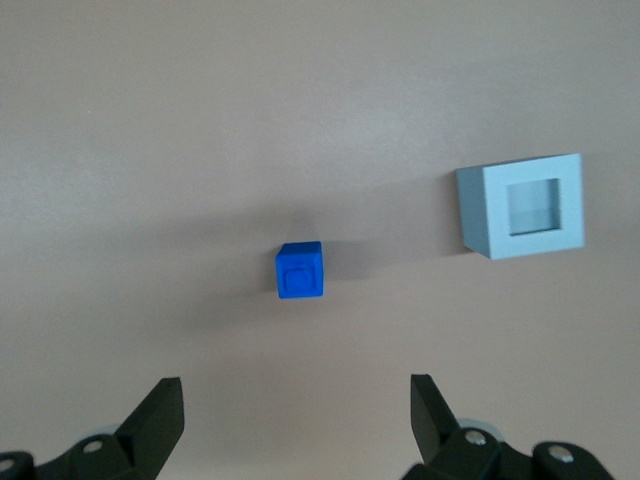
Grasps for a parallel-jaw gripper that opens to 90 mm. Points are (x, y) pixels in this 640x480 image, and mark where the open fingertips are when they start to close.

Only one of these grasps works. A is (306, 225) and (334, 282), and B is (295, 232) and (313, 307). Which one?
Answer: B

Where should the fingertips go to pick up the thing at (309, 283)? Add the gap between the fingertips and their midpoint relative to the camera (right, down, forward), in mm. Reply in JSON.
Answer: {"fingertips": [[269, 273], [331, 268]], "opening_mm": 66, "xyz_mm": [-25, 32, 408]}

